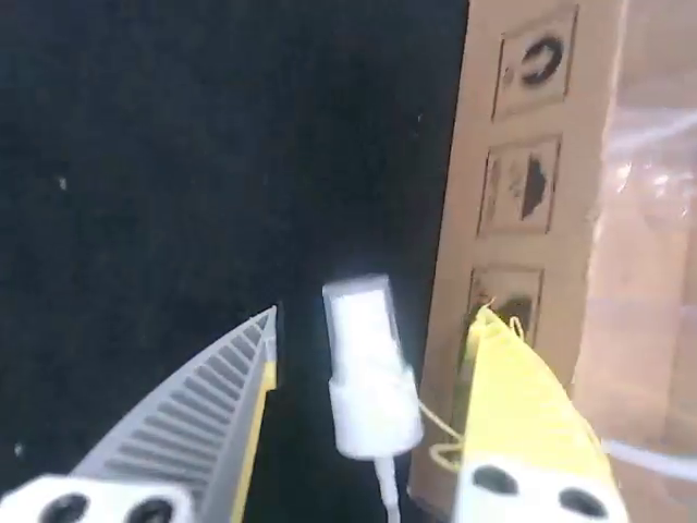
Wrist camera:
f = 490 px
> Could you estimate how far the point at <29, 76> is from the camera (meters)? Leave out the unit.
0.101
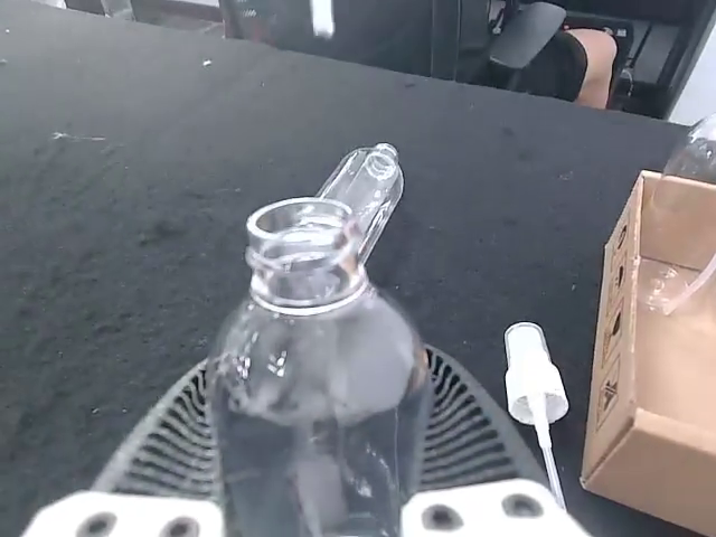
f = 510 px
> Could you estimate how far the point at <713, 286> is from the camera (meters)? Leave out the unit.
0.245
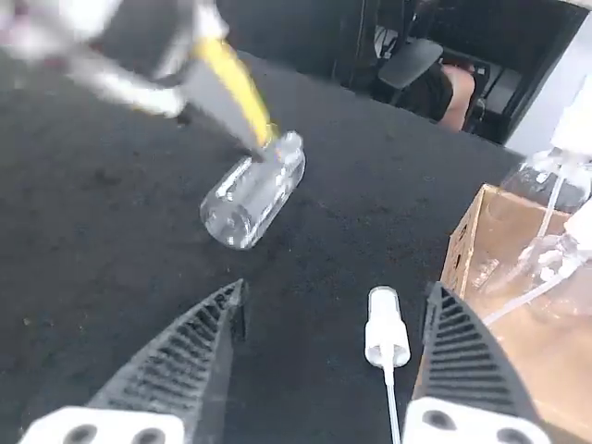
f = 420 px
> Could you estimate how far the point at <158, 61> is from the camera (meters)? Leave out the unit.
0.126
